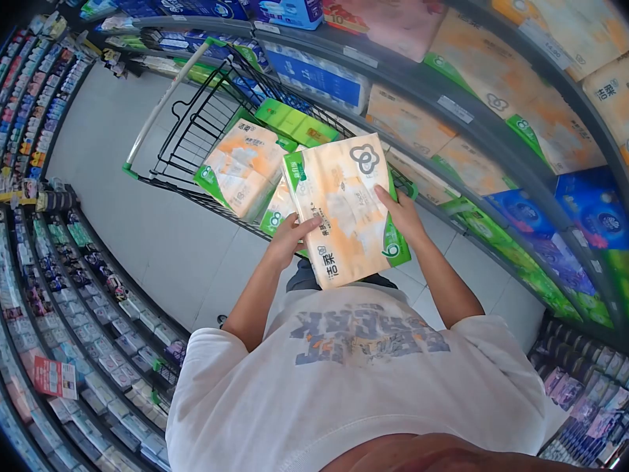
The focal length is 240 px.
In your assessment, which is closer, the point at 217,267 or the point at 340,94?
the point at 340,94

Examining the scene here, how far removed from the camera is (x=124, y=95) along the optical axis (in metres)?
1.341

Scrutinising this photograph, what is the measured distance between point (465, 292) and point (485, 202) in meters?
0.694

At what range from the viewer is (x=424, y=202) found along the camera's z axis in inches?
50.64

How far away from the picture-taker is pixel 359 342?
0.938ft

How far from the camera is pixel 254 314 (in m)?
0.404

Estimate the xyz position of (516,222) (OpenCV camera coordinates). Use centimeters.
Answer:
(85.8, -5.9, 76.5)

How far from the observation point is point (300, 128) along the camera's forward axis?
0.729m

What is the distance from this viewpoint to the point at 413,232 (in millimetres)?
420

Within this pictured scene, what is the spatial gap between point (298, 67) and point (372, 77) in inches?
12.26

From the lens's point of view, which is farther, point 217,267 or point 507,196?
point 217,267

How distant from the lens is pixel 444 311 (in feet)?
1.294

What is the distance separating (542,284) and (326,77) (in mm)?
1705

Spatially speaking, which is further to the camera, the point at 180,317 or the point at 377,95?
the point at 180,317

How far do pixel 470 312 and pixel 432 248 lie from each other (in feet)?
0.470

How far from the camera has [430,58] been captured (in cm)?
45.8

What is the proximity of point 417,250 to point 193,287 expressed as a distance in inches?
63.52

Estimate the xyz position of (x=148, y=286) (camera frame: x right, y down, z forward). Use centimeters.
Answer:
(-137.6, 41.3, 162.7)

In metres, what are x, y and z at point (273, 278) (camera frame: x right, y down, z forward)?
(-0.075, 0.078, 0.437)

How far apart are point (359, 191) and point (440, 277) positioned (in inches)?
8.86

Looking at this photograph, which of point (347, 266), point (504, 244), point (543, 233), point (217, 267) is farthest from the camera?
point (217, 267)

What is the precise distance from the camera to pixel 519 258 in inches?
39.08

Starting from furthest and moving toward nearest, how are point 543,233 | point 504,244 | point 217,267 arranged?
point 217,267, point 504,244, point 543,233
